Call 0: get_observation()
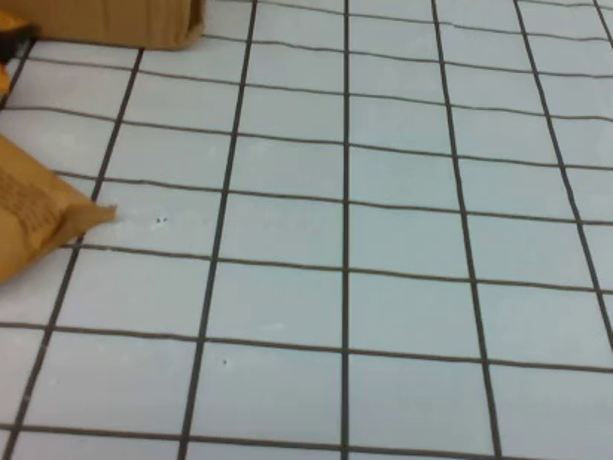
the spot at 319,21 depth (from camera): 0.474 meters
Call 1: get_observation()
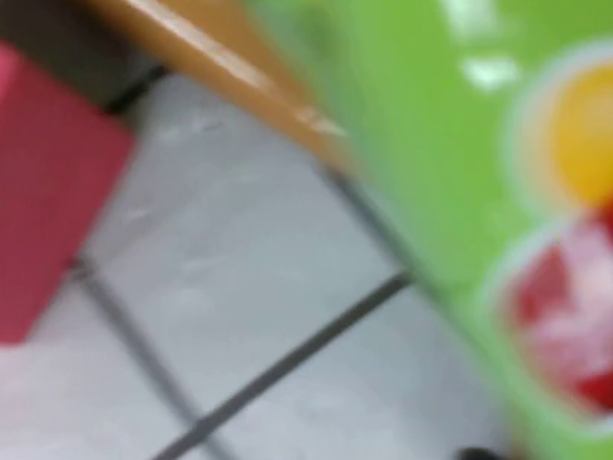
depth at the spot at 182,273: 0.142 meters
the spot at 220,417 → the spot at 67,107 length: 0.051 meters
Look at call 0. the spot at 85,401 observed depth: 0.285 meters
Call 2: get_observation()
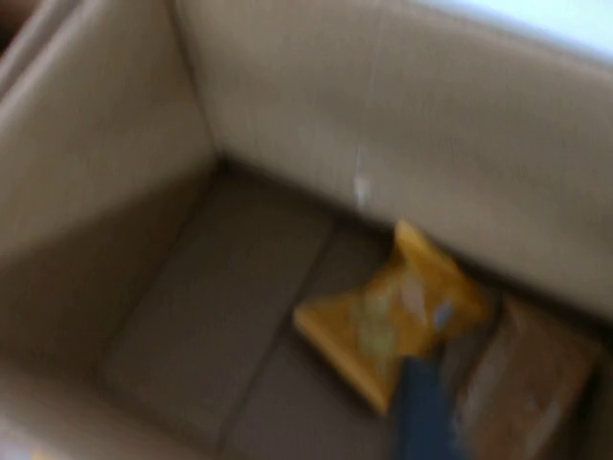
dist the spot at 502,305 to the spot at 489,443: 0.083 meters
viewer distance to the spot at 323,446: 0.341 meters
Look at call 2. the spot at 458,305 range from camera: 0.352 meters
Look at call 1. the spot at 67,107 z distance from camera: 0.121 meters
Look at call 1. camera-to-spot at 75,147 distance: 0.127 meters
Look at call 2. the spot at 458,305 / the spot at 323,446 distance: 0.116 meters
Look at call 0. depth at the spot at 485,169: 0.398 meters
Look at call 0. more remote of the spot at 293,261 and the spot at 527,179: the spot at 527,179
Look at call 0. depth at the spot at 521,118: 0.431 meters
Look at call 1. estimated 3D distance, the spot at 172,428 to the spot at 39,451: 0.021 meters
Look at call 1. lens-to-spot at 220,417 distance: 0.139 meters
